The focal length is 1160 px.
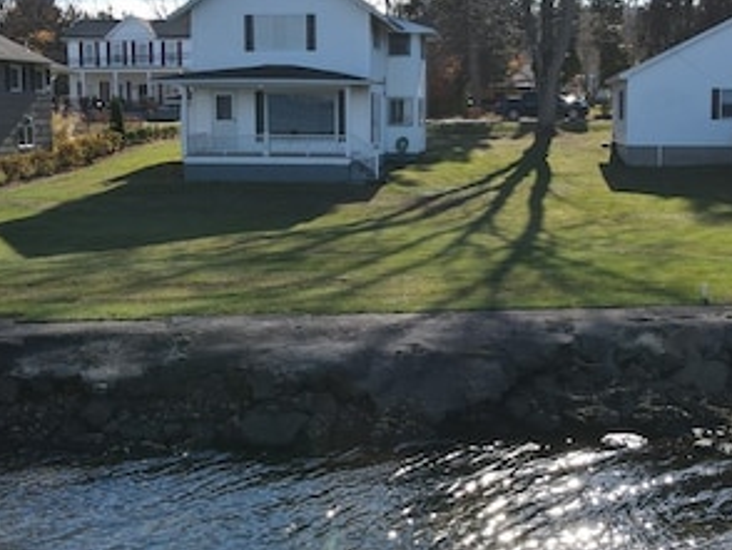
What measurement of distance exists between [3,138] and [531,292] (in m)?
33.2

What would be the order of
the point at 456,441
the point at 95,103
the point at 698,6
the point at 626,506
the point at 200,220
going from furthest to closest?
1. the point at 95,103
2. the point at 698,6
3. the point at 200,220
4. the point at 456,441
5. the point at 626,506

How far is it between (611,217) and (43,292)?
15686 mm

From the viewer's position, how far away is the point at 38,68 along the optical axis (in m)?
50.7

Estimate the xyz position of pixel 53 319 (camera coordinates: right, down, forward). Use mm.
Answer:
(-4496, 641, 16974)

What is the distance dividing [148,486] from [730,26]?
31.1 metres

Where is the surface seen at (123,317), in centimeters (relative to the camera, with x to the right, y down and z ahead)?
(-351, 61, 1703)

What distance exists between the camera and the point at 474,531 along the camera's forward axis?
11.1 m

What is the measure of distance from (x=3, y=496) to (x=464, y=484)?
486 centimetres

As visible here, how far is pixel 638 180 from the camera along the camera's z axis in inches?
1449

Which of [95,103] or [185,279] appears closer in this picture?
[185,279]

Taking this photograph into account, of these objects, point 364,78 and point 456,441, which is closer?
point 456,441

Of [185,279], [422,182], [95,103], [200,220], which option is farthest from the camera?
[95,103]

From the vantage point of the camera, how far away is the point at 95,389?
48.6 feet

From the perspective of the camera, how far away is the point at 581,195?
3399cm

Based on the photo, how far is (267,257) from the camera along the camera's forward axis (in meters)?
23.0

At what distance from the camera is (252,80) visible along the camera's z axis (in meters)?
35.9

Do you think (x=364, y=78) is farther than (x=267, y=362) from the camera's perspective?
Yes

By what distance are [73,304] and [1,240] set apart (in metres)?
8.45

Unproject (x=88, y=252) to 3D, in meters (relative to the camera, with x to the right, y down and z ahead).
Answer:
(-5.60, -0.46, 23.72)

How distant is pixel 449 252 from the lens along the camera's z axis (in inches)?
942

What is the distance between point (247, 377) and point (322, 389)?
38.8 inches

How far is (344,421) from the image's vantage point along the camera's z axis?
1443 centimetres
